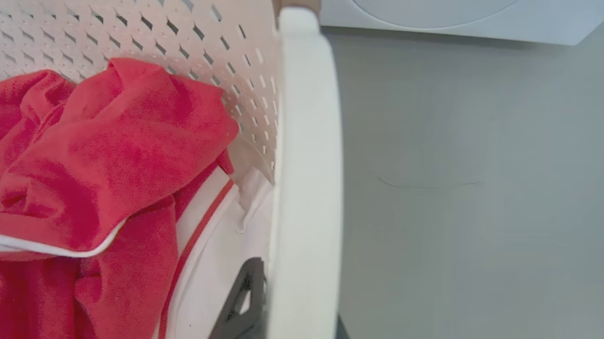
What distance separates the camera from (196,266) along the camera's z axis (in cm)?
18.4

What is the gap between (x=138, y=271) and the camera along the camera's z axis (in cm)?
16.1

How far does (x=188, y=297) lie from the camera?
7.17 inches

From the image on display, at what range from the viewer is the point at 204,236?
18.5cm

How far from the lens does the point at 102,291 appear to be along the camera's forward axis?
14.9 cm

